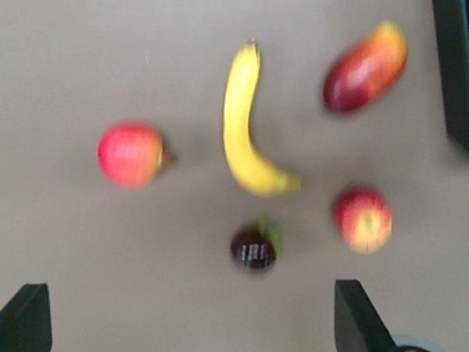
### Suppose something hits the banana on the side next to the apple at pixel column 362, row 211. Does the banana move right or left in the image?
left

### From which side of the photo should a sideways-moving cover start so that the apple stays visible longer than the banana, right or left?
left

